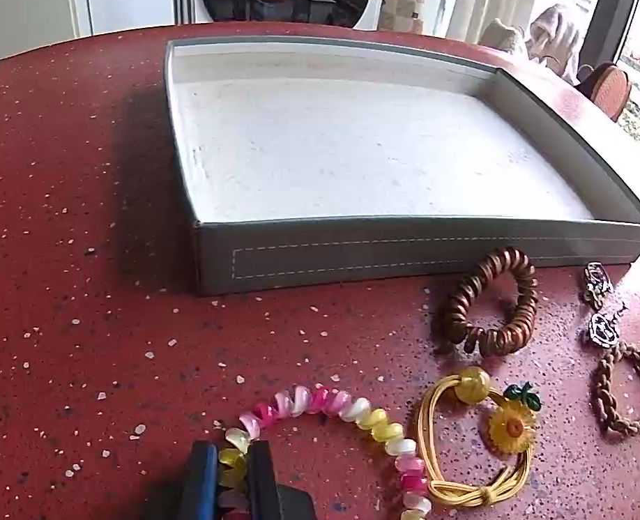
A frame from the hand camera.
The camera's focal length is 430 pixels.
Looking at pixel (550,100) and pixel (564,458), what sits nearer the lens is pixel (564,458).
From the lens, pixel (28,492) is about 9.5 cm away.
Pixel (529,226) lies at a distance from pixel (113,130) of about 23.3 cm.
